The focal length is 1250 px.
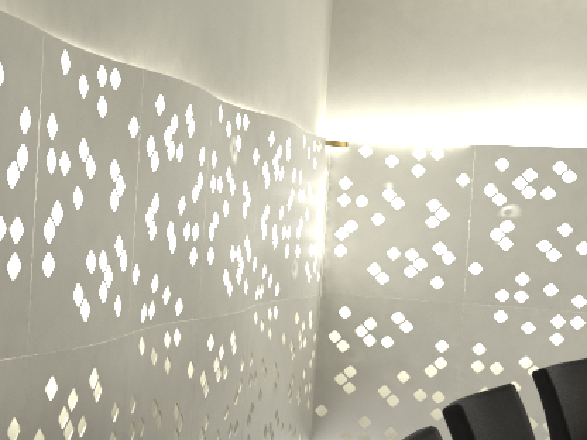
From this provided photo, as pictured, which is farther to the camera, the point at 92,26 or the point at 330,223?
the point at 330,223

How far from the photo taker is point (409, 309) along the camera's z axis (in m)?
5.28

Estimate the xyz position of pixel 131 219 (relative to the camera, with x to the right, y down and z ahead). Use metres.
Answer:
(-0.39, 0.00, 3.03)

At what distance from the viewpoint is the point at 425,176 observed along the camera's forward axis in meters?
5.30

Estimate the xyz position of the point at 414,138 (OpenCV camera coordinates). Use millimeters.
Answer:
(506, -342, 5446)

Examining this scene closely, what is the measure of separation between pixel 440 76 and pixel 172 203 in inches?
92.6

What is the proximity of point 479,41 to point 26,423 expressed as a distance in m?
3.39

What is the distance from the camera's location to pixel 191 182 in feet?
11.4

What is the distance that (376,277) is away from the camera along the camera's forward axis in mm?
5312

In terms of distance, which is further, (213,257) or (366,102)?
(366,102)

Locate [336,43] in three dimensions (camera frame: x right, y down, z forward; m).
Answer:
(0.18, -0.76, 5.52)

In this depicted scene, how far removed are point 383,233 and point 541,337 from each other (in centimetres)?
76

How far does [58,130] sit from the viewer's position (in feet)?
8.47

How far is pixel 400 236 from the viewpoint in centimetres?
531

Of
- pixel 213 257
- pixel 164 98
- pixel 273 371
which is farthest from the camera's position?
pixel 273 371

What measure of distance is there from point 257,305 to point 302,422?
103cm

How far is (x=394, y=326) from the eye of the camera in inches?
209

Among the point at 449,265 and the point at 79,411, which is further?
the point at 449,265

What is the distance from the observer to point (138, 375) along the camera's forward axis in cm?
318

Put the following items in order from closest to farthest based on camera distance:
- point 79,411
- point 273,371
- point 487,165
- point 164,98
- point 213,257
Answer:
point 79,411 → point 164,98 → point 213,257 → point 273,371 → point 487,165

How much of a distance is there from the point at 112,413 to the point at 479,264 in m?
2.57

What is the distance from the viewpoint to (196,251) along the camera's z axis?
359 cm

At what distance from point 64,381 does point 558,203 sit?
118 inches
